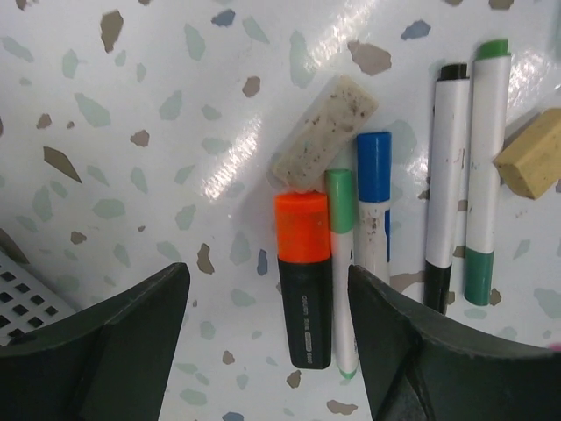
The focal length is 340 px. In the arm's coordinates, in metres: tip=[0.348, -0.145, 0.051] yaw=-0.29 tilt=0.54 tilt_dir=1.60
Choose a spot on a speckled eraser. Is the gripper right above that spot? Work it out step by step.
Speckled eraser: at (347, 109)
Spot straight below the gripper: (278, 246)
Gap right in the picture: about 0.029 m
Gap up in the picture: about 0.066 m
Picture right, in the arm's axes = (cos(yaw), sin(yaw)) = (cos(-0.29), sin(-0.29)) = (0.958, -0.286)
Picture up, in the arm's axes = (-sin(yaw), cos(yaw)) = (0.286, 0.958)
Move = gap right * picture right + gap up * picture up = 0.029 * (0.958, -0.286) + 0.066 * (0.286, 0.958) = (0.047, 0.055) m
Goal = tip + move = (0.348, -0.145) + (0.047, 0.055) = (0.395, -0.090) m
Length of the move = sqrt(0.047^2 + 0.055^2) = 0.072 m
Lined up (within 0.02 m)? 0.072 >= 0.02, so no
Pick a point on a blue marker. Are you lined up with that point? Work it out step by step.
Blue marker: at (372, 145)
Spot straight below the gripper: (278, 246)
Gap right in the picture: about 0.042 m
Gap up in the picture: about 0.052 m
Picture right, in the arm's axes = (cos(yaw), sin(yaw)) = (cos(-0.29), sin(-0.29)) = (0.958, -0.286)
Picture up, in the arm's axes = (-sin(yaw), cos(yaw)) = (0.286, 0.958)
Move = gap right * picture right + gap up * picture up = 0.042 * (0.958, -0.286) + 0.052 * (0.286, 0.958) = (0.055, 0.038) m
Goal = tip + move = (0.348, -0.145) + (0.055, 0.038) = (0.403, -0.107) m
Length of the move = sqrt(0.055^2 + 0.038^2) = 0.067 m
Lined up (within 0.02 m)? 0.067 >= 0.02, so no
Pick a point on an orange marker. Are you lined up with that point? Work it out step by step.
Orange marker: at (302, 215)
Spot straight below the gripper: (278, 246)
Gap right in the picture: about 0.012 m
Gap up in the picture: about 0.018 m
Picture right, in the arm's axes = (cos(yaw), sin(yaw)) = (cos(-0.29), sin(-0.29)) = (0.958, -0.286)
Picture up, in the arm's axes = (-sin(yaw), cos(yaw)) = (0.286, 0.958)
Move = gap right * picture right + gap up * picture up = 0.012 * (0.958, -0.286) + 0.018 * (0.286, 0.958) = (0.017, 0.014) m
Goal = tip + move = (0.348, -0.145) + (0.017, 0.014) = (0.365, -0.131) m
Length of the move = sqrt(0.017^2 + 0.014^2) = 0.022 m
Lined up (within 0.02 m)? 0.022 >= 0.02, so no
